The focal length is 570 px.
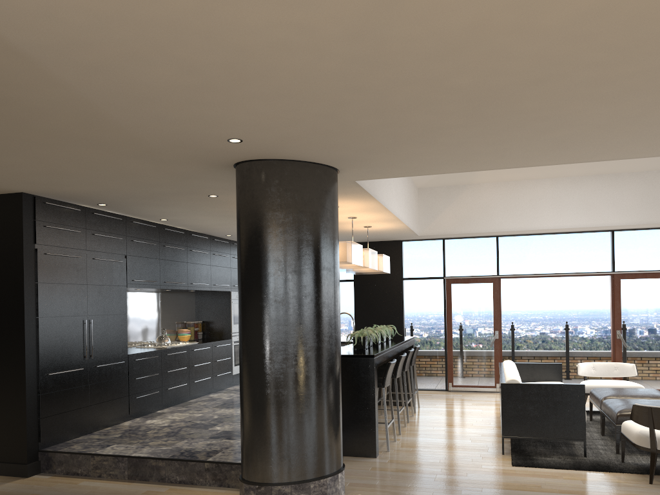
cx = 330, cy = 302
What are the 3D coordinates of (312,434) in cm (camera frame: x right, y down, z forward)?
(-14, 105, 450)

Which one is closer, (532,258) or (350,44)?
(350,44)

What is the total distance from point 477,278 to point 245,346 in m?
6.44

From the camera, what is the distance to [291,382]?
4434 millimetres

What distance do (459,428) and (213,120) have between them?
5164mm

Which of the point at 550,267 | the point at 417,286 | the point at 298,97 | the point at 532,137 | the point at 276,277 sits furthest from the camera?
the point at 417,286

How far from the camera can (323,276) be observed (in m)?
4.59

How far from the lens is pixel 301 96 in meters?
3.09

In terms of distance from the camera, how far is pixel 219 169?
470 cm

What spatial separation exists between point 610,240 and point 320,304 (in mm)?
6902

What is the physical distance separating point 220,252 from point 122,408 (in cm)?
337

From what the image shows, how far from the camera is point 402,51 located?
2555mm

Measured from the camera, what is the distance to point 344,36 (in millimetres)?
2402

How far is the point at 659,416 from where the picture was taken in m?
4.87

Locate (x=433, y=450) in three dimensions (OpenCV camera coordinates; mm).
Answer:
(1115, 1604, 6130)

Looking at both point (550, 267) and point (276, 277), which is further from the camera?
point (550, 267)

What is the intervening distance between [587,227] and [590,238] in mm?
640

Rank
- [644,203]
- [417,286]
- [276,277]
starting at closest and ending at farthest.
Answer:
1. [276,277]
2. [644,203]
3. [417,286]

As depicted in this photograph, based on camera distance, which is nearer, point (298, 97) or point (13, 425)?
point (298, 97)

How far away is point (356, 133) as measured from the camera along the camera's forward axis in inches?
149

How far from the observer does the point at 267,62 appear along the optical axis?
2.65m

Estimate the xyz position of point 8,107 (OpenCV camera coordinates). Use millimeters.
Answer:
(-1798, -1084, 3178)

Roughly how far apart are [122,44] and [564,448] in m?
5.64
